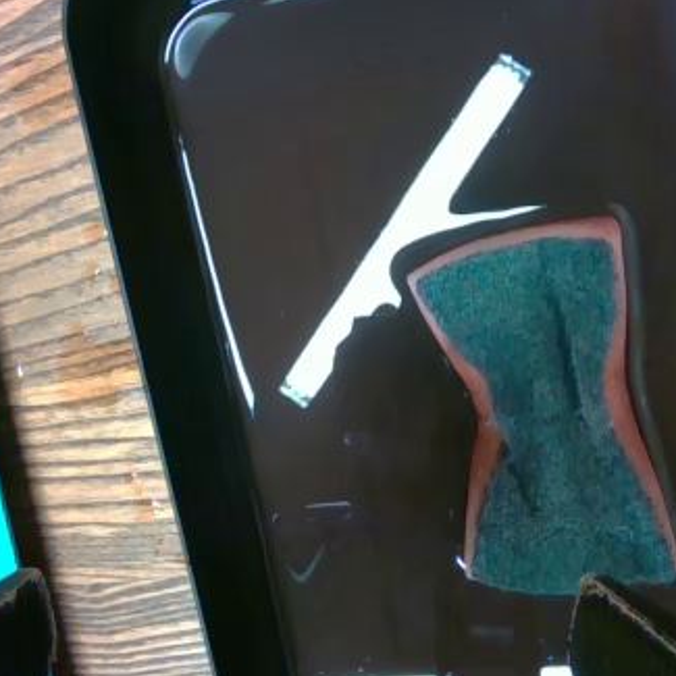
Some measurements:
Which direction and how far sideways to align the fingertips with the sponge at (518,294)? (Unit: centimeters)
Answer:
Right by 5.0 centimeters.
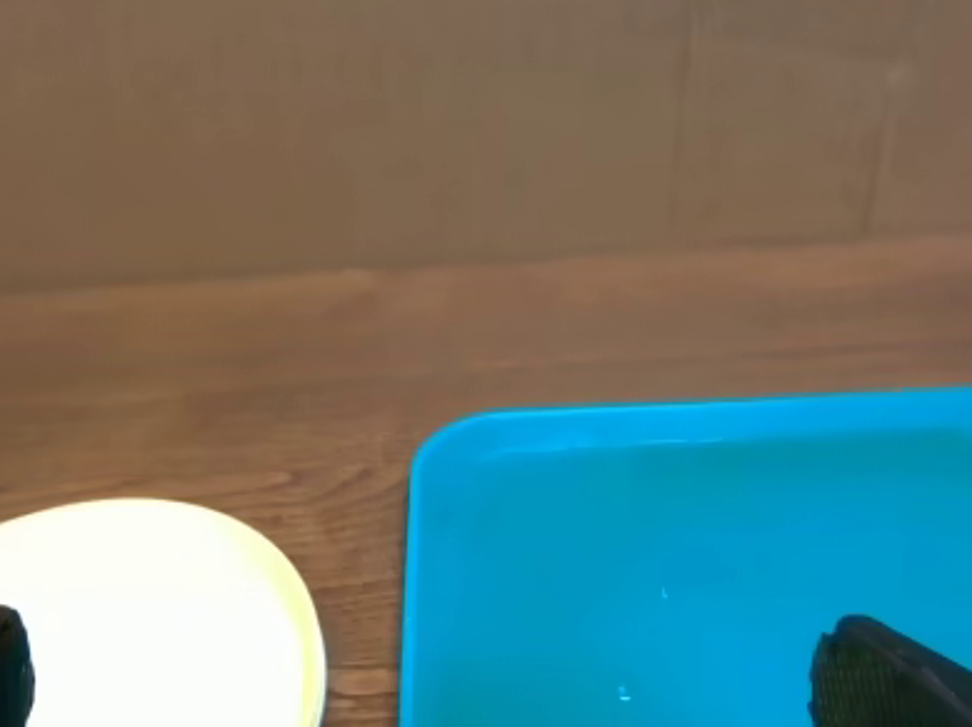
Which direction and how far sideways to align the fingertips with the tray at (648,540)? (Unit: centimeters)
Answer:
Right by 9.4 centimeters.
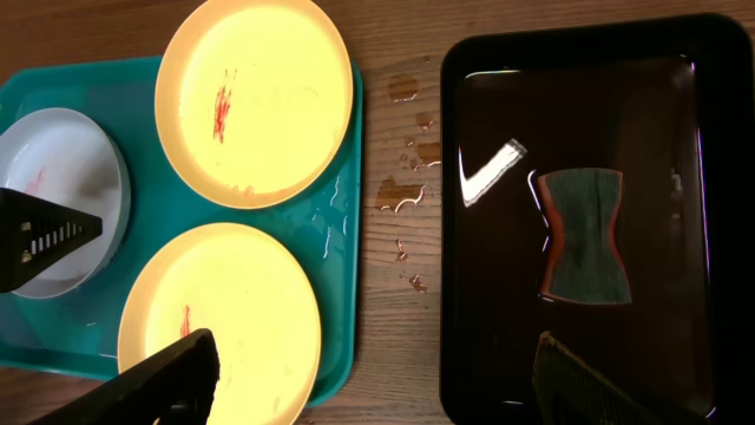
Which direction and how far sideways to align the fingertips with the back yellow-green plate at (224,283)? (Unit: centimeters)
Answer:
Left by 13.2 centimeters.
